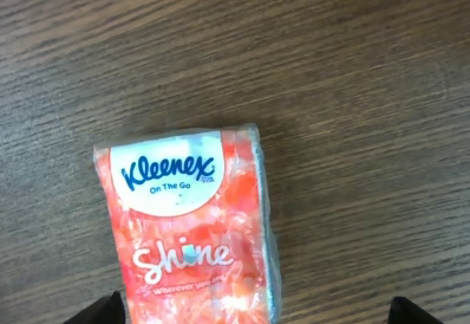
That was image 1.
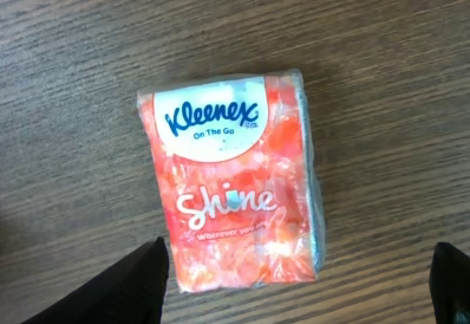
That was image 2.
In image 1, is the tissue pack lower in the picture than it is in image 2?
yes
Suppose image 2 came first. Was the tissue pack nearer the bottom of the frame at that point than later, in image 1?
no
